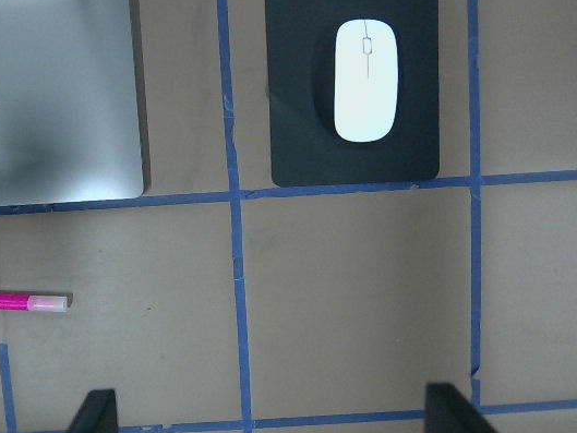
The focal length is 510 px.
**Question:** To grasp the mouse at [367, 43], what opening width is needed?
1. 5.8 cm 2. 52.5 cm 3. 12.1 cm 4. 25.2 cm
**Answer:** 1

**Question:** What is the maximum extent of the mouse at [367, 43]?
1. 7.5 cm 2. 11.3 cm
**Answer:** 2

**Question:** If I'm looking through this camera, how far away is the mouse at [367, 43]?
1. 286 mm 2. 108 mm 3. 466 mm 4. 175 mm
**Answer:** 3

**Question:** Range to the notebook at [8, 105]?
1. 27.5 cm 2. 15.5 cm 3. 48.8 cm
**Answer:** 3

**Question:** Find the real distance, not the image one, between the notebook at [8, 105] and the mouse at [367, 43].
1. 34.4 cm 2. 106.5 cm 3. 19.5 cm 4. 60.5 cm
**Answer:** 1

